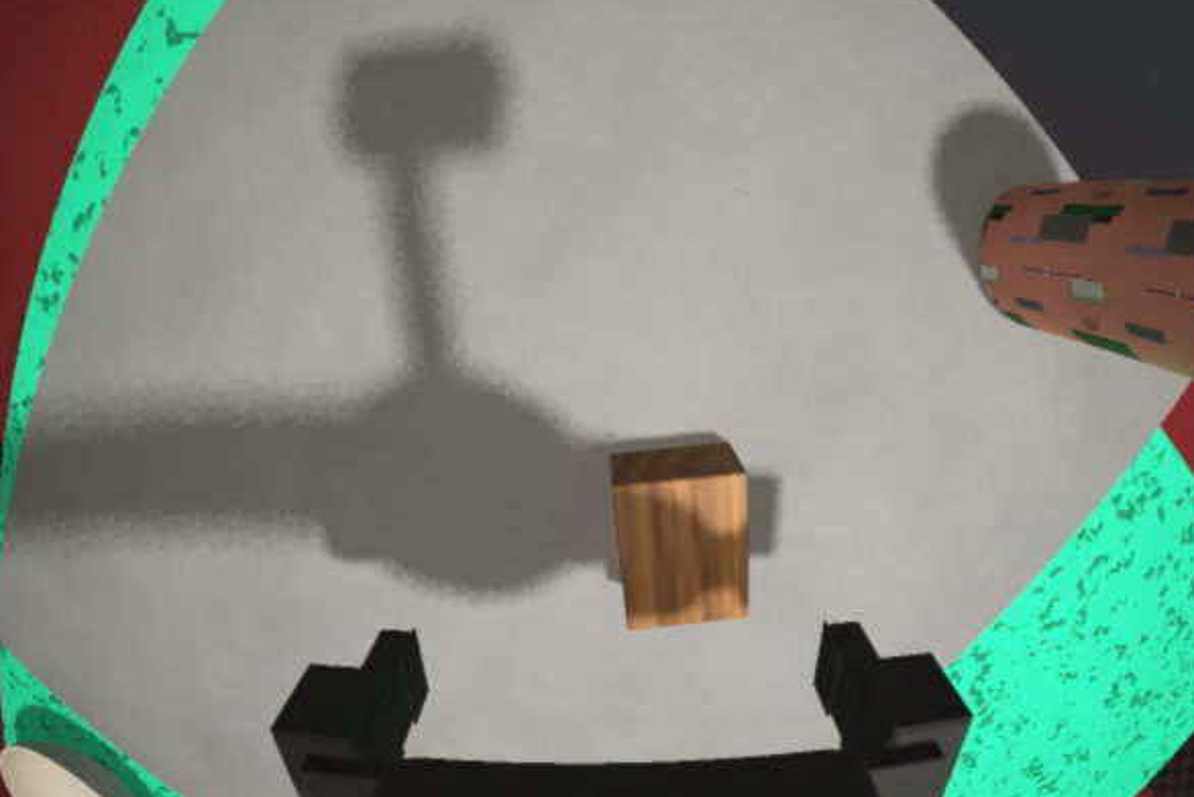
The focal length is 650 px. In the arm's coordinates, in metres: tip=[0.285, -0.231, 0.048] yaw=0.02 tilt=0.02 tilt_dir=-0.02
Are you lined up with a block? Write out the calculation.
Block: at (681, 535)
Spot straight below the gripper: (615, 547)
Gap right in the picture ≈ 0.019 m
Gap up in the picture ≈ 0.020 m
Picture right, in the arm's axes = (cos(yaw), sin(yaw)) = (cos(0.02), sin(0.02)) = (1.000, 0.020)
Picture up, in the arm's axes = (-sin(yaw), cos(yaw)) = (-0.020, 1.000)
Move = gap right * picture right + gap up * picture up = 0.019 * (1.000, 0.020) + 0.020 * (-0.020, 1.000) = (0.019, 0.020) m
Target = tip + move = (0.285, -0.231) + (0.019, 0.020) = (0.304, -0.211) m
Length of the move = sqrt(0.019^2 + 0.020^2) = 0.028 m
Lined up (within 0.02 m)? 0.028 >= 0.02, so no
